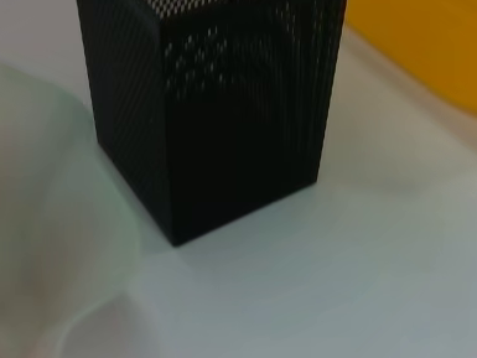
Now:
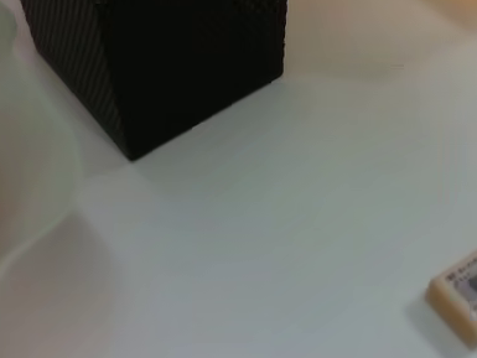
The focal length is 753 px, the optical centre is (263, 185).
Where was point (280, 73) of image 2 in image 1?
[314, 181]
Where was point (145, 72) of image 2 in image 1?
[199, 171]
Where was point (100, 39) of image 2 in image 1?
[167, 139]
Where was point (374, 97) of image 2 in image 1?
[399, 210]
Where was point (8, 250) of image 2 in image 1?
[61, 320]
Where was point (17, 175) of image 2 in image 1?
[79, 252]
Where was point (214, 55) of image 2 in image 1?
[260, 160]
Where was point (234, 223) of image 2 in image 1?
[265, 313]
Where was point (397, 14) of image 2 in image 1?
[423, 138]
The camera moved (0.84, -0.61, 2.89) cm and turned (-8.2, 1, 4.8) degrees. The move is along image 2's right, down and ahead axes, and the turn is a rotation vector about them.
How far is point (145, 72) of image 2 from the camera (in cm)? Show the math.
Same point in image 1: (199, 171)
Lens distortion: small
Corrected for the turn = (199, 171) rotated by (8.2, -1, -4.8) degrees = (179, 68)
Disparity in x = 179 - 145 = 34 px
Pixels from centre = 179 - 263 = -84 px
Depth = (focal length * move right - pixels from centre * move ahead) / disparity = (753 * 0.84 - (-84) * 2.89) / 34 = (632.52 - (-242.76)) / 34 = 875.28 / 34 = 25.7 cm
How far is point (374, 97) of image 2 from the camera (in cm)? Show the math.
Same point in image 1: (399, 210)
Lens distortion: small
Corrected for the turn = (399, 210) rotated by (8.2, -1, -4.8) degrees = (383, 91)
Disparity in x = 383 - 374 = 9 px, too small to triangulate
Depth by eye: about 30.0 cm
